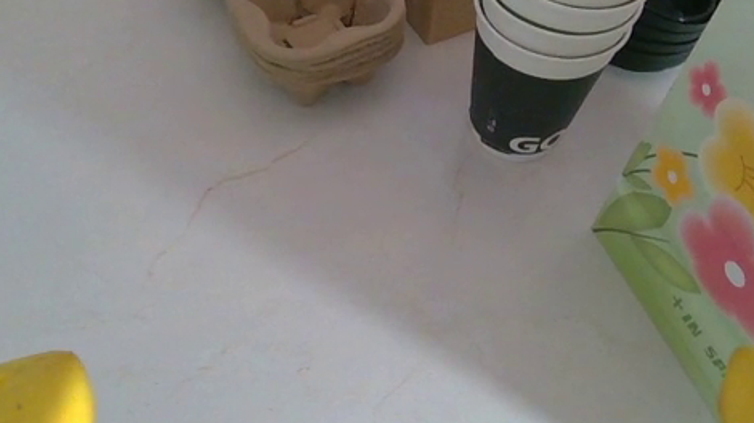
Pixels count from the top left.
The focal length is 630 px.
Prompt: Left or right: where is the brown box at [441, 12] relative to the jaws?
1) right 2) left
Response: 1

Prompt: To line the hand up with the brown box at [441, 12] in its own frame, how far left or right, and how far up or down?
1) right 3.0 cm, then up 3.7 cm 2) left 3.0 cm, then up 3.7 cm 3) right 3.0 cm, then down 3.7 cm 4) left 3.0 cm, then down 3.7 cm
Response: 3

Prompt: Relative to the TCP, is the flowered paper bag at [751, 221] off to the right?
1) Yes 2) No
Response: 1

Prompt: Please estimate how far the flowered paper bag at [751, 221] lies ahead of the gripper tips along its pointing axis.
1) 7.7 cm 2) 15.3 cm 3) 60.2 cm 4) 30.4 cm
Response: 2

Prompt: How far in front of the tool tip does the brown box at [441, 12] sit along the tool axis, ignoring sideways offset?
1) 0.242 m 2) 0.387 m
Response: 2

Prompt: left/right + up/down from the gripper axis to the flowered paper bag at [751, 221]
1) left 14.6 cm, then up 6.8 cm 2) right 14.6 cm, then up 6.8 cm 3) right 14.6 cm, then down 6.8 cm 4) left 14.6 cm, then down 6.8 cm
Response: 3

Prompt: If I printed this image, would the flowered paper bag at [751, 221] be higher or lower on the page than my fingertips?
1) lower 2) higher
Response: 2

